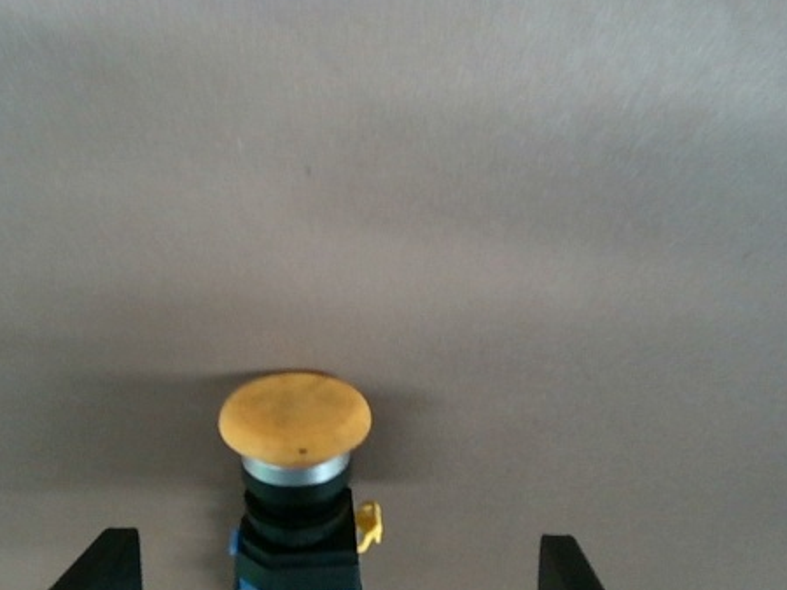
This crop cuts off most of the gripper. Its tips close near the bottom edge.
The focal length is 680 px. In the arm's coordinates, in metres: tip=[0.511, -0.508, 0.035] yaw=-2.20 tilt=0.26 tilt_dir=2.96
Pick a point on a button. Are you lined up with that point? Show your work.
Button: at (294, 533)
Where the gripper would land: (336, 528)
Offset right in the image ≈ -0.011 m
Offset up in the image ≈ 0.002 m
Image right, in the arm's axes = (cos(yaw), sin(yaw)) = (cos(-2.20), sin(-2.20)) = (-0.589, -0.808)
Image up, in the arm's axes = (-sin(yaw), cos(yaw)) = (0.808, -0.589)
Move = offset right × image right + offset up × image up = -0.011 × (-0.589, -0.808) + 0.002 × (0.808, -0.589) = (0.008, 0.008) m
Target = tip + move = (0.511, -0.508) + (0.008, 0.008) = (0.519, -0.500) m
Distance to move = √(0.008² + 0.008²) = 0.011 m
Lined up (within 0.02 m)? 0.011 < 0.02, so yes
